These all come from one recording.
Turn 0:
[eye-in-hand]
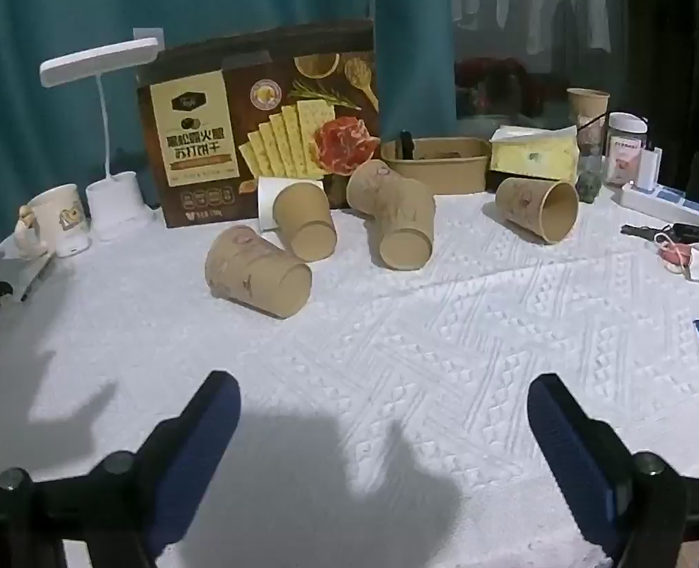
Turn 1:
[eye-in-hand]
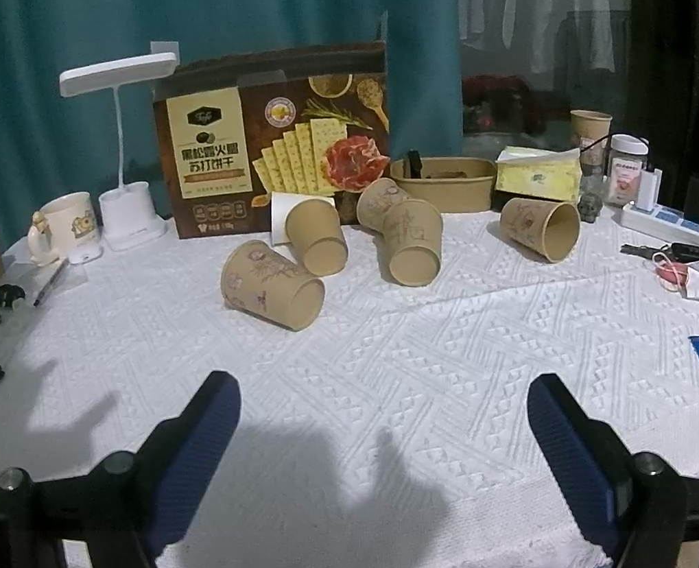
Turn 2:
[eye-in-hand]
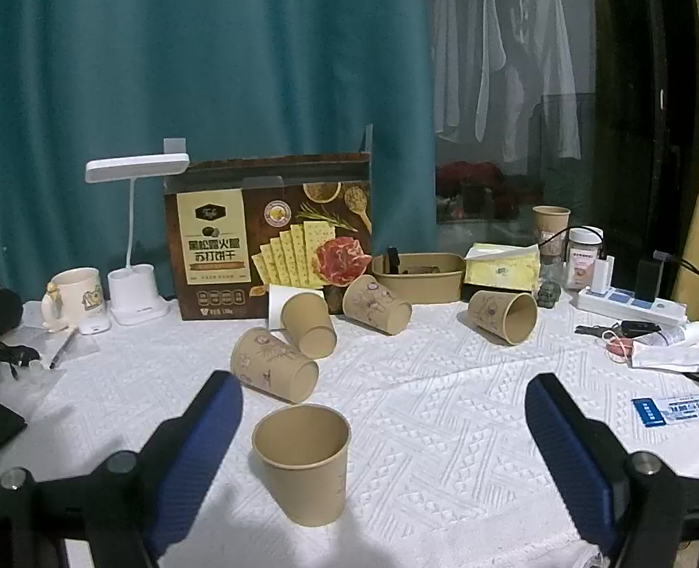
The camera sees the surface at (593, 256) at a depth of 65.0 centimeters.
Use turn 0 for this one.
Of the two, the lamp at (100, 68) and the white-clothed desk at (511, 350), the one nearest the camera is the white-clothed desk.
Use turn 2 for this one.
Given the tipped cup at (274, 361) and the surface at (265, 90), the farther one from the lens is the surface at (265, 90).
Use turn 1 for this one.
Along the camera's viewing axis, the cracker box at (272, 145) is 54.0 centimeters out.
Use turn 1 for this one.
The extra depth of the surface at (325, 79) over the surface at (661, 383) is 22.5 centimeters.
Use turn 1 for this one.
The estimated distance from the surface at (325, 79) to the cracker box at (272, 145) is 11.3 centimeters.
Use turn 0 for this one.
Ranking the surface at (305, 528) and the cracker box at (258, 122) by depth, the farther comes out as the cracker box at (258, 122).
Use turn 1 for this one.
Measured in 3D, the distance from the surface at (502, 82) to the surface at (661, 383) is 93.9 centimeters.
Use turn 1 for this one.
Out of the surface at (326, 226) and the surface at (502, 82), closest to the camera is the surface at (326, 226).
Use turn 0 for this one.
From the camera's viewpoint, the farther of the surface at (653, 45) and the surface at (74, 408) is the surface at (653, 45).
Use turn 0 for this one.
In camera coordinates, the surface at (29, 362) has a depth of 34.1 centimeters.
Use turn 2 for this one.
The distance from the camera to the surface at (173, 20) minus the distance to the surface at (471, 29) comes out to -46.8 centimeters.
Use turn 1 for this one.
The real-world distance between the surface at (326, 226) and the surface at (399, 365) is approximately 19.6 centimeters.
